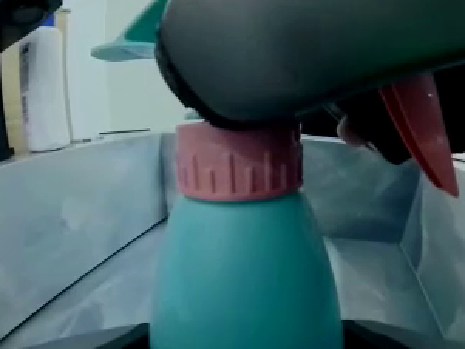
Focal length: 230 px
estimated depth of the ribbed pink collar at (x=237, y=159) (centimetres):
4
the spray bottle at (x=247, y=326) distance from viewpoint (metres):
0.04
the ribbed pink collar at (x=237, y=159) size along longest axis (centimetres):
3
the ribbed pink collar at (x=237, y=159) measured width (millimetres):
13
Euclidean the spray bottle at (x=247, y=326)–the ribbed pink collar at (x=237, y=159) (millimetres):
32
